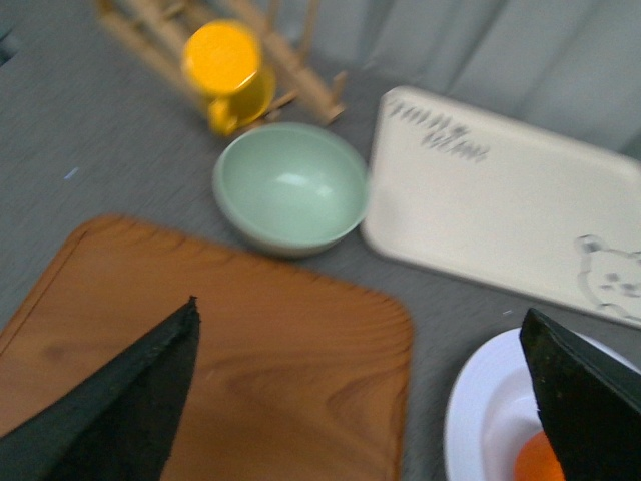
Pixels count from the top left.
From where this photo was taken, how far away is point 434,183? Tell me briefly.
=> The photo places point 434,183 at a depth of 0.466 m.
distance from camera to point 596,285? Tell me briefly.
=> The camera is separated from point 596,285 by 0.436 m.
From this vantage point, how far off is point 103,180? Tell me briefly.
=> Point 103,180 sits 0.382 m from the camera.
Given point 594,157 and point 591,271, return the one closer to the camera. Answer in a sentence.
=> Checking point 594,157 against point 591,271, the one with less depth is point 591,271.
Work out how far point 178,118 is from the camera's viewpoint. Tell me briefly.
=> Measured from the camera, point 178,118 is 0.448 m away.
